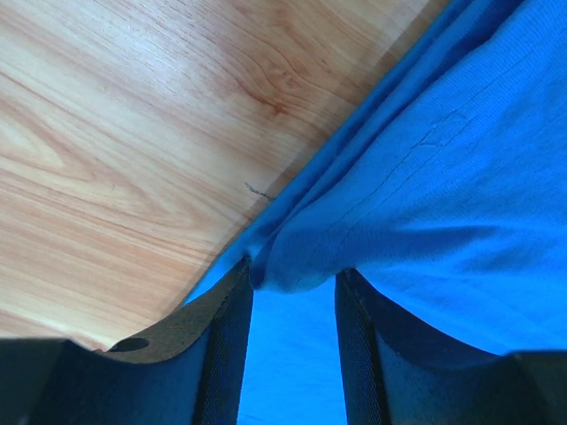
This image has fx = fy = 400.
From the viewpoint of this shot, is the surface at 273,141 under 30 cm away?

yes

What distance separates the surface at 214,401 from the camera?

7.7 cm

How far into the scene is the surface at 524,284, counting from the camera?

15.4 cm

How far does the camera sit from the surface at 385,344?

7.3 cm

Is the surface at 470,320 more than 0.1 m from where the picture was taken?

yes

